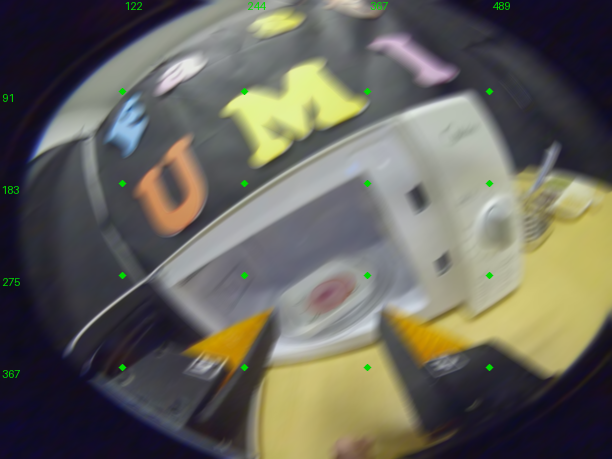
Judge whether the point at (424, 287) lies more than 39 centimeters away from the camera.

Nope.

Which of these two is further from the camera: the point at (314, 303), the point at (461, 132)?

The point at (314, 303).

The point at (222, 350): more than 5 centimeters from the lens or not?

Yep.

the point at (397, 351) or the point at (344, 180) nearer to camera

The point at (397, 351).

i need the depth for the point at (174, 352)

Approx. 6.5 centimeters.

